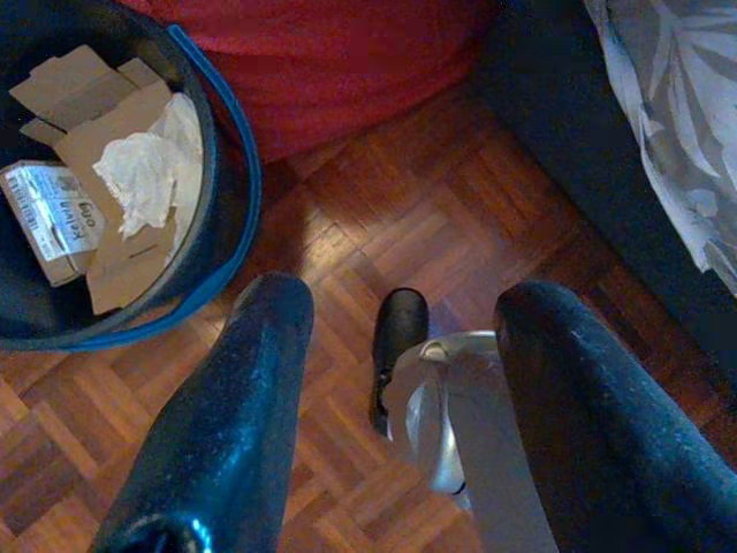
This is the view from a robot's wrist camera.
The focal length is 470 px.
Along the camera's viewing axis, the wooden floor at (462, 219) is 24.6 in out.
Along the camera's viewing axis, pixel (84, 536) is 24.2 in out.
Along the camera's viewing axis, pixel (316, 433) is 24.4 in out.
